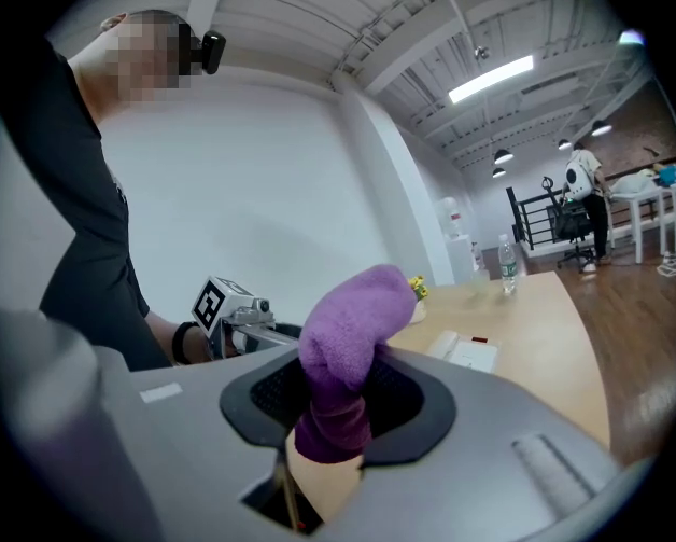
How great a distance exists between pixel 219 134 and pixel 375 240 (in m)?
1.254

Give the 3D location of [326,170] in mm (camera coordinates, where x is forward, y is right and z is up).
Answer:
(1041, -83, 711)

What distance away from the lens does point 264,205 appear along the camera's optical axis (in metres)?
0.772

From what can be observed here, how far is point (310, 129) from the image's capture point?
1.012 m

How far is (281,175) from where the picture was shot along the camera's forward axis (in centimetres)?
84.4

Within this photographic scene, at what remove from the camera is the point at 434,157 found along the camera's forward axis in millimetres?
3003

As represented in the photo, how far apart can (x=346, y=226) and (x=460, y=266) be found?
1.432m

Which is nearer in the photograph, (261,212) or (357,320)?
(357,320)

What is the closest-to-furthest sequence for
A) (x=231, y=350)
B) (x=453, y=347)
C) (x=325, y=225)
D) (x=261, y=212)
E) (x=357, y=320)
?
(x=357, y=320) < (x=231, y=350) < (x=453, y=347) < (x=261, y=212) < (x=325, y=225)

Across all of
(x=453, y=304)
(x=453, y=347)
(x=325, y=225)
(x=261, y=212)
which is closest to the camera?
(x=453, y=347)

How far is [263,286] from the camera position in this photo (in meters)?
0.724

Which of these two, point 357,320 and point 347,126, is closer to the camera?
point 357,320

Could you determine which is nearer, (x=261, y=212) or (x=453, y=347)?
(x=453, y=347)

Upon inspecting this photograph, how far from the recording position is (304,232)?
0.883m

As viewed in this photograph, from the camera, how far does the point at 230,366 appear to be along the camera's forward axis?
62mm

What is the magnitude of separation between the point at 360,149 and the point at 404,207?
26.92 inches

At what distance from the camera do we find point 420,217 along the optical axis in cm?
119.9

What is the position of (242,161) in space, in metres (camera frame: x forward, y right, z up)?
(0.716, -0.528, 0.598)

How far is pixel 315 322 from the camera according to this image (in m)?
0.085

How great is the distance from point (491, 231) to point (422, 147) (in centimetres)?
339.9

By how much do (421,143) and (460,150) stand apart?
151.9 cm

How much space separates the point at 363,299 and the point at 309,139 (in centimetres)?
135.7

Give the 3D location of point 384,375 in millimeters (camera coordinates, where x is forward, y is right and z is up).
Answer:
(75, 24, -54)
